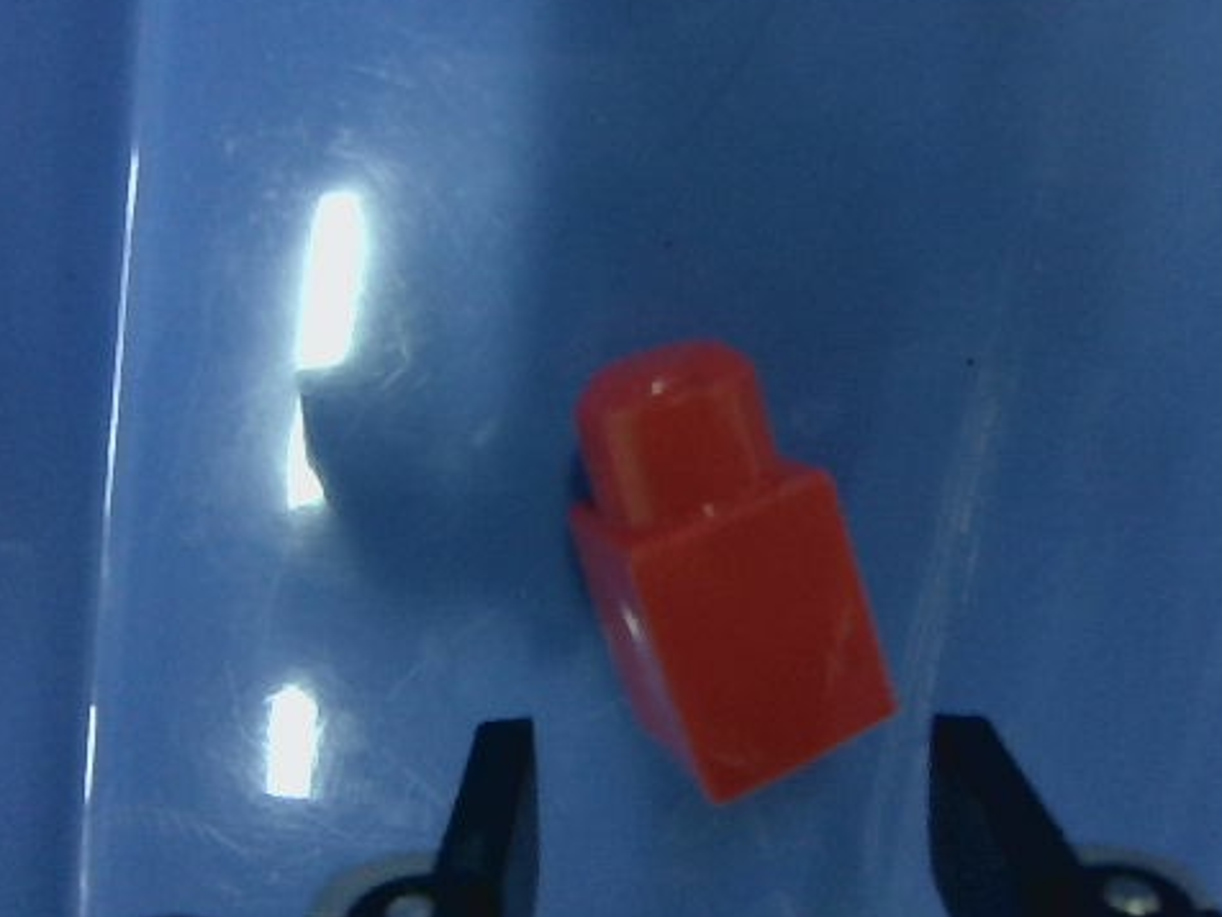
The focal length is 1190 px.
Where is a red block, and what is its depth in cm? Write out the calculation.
Position in the image: (709, 538)
Edges: (650, 354), (788, 768)
Span in pixels = √((788 - 650)² + (768 - 354)²) = 436 px
True span ≈ 6.4 cm
Distance from the camera = focal length · true span / span in pixels = 1190 · 6.4 / 436 = 17.5 cm
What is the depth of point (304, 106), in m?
0.177
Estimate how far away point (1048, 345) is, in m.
0.199
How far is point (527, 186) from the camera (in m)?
0.183
